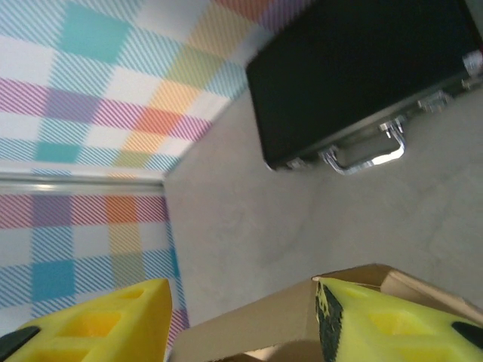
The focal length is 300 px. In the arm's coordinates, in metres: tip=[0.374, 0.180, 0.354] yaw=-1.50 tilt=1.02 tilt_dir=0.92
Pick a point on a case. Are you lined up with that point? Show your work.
Case: at (355, 68)
Spot straight below the gripper: (385, 264)
Error right in the image ≈ -0.098 m
Error up in the image ≈ 0.208 m
Image right, in the arm's axes = (cos(yaw), sin(yaw)) = (cos(-1.50), sin(-1.50)) = (0.071, -0.997)
Image up, in the arm's axes = (-sin(yaw), cos(yaw)) = (0.997, 0.071)
Move = error right × image right + error up × image up = -0.098 × (0.071, -0.997) + 0.208 × (0.997, 0.071) = (0.200, 0.112) m
Target = tip + move = (0.374, 0.180) + (0.200, 0.112) = (0.574, 0.292) m
Length of the move = √(0.200² + 0.112²) = 0.229 m
Lined up (within 0.02 m)? 0.229 ≥ 0.02, so no
